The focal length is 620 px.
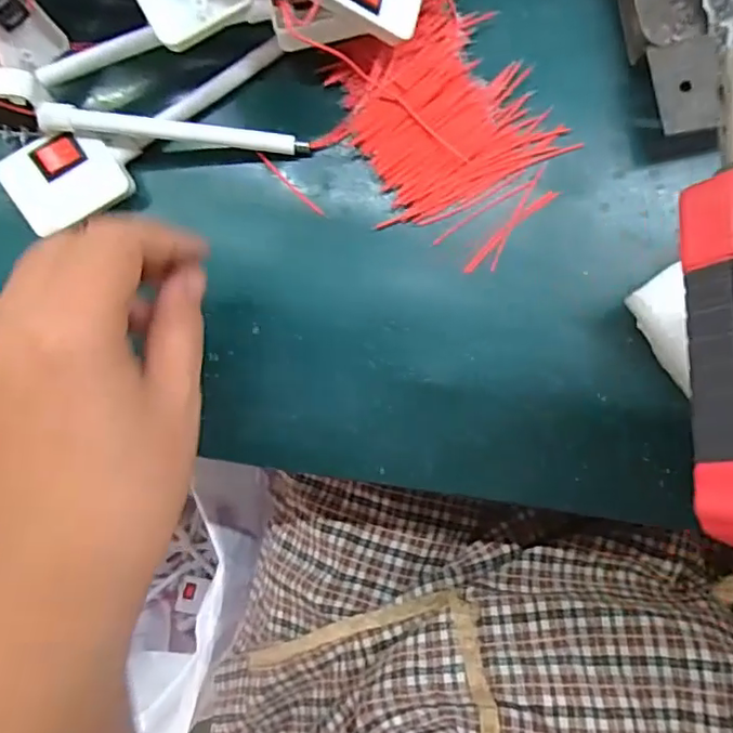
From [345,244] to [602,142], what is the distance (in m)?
0.12

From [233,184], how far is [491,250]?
122 millimetres

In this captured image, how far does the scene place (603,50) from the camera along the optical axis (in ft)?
0.86

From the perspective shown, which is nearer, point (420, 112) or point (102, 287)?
point (102, 287)

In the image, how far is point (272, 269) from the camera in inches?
11.12

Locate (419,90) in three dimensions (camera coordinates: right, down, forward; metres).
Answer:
(0.023, -0.119, 0.264)

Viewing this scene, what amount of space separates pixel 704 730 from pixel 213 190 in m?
0.33

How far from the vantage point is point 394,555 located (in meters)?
0.35

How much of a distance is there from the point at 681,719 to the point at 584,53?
0.30 m

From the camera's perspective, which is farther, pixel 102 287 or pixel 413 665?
pixel 413 665

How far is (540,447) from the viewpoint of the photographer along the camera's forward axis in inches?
10.36

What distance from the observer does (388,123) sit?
267 mm

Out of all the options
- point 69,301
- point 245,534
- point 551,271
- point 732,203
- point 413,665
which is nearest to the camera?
point 732,203

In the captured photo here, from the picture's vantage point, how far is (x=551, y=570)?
0.33 metres

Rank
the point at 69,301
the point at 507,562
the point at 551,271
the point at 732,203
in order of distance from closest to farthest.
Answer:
the point at 732,203 → the point at 69,301 → the point at 551,271 → the point at 507,562

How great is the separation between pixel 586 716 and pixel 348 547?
145mm

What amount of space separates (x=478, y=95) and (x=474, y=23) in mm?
36

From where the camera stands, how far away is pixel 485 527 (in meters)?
0.36

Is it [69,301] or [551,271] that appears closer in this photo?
[69,301]

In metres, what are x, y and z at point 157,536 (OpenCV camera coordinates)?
(-0.067, 0.054, 0.205)

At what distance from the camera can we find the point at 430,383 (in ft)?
0.90

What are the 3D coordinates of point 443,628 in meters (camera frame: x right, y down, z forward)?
(0.039, 0.131, 0.315)

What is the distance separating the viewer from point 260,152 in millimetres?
281
